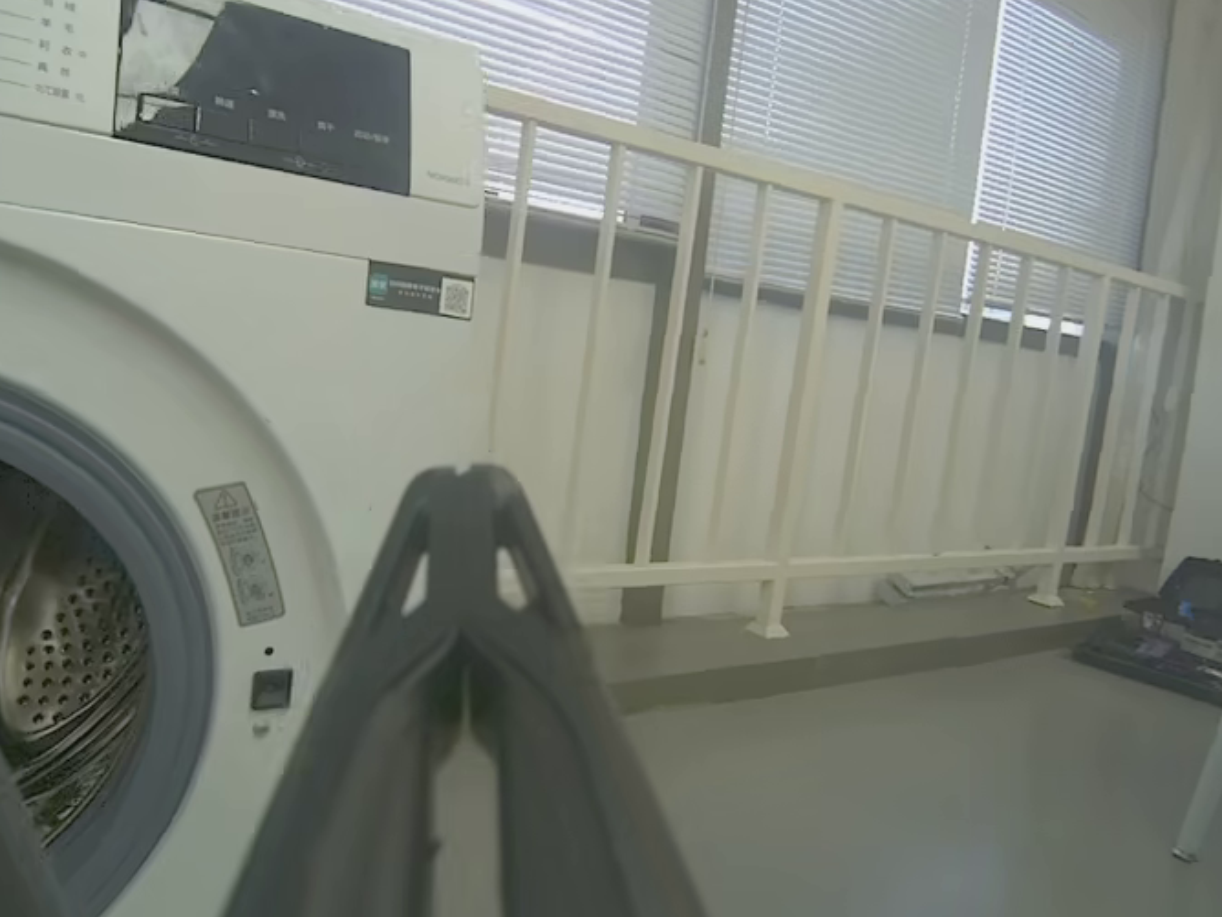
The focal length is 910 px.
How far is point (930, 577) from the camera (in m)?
1.86
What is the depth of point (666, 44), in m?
1.58
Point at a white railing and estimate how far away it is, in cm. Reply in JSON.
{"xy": [932, 535], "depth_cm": 185.1}
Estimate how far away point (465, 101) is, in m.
0.49
